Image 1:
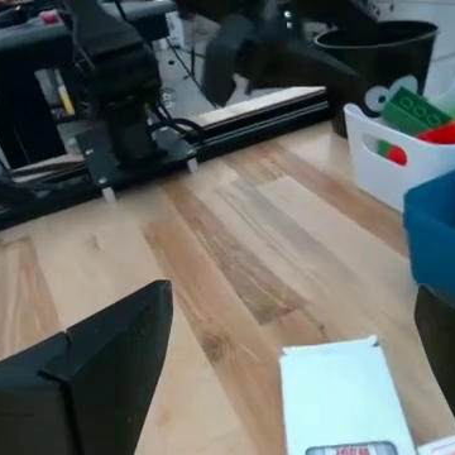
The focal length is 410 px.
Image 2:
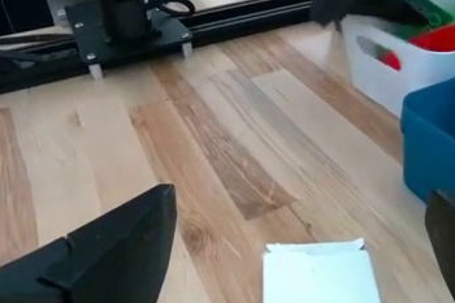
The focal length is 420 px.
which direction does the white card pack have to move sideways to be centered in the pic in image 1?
Left.

